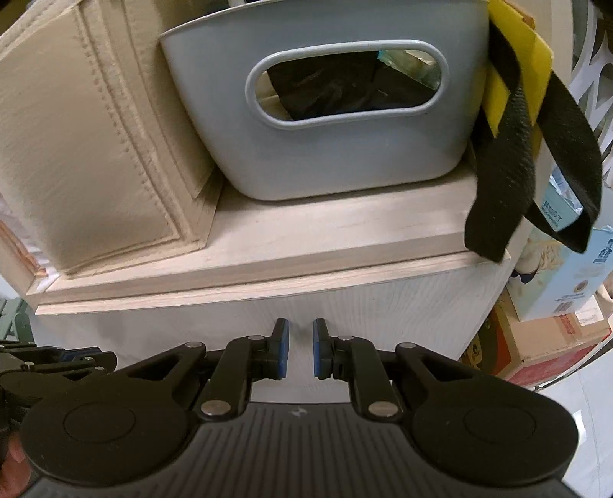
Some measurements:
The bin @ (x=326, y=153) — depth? Estimated at 13.4 centimetres.
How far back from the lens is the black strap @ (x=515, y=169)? Roughly 7.3 centimetres.
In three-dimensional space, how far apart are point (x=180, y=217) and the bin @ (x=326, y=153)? roughly 8.2 centimetres
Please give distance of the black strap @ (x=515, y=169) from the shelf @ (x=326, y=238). It comes to 9.6 centimetres.
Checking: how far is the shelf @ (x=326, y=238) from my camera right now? Somewhere near 14.5 centimetres.
